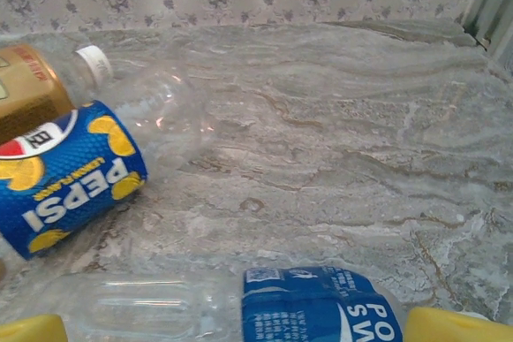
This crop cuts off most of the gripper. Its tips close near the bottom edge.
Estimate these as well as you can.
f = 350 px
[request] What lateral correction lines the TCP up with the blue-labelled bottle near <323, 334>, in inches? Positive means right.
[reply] +1
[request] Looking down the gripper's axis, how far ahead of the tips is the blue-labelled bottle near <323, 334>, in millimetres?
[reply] 6
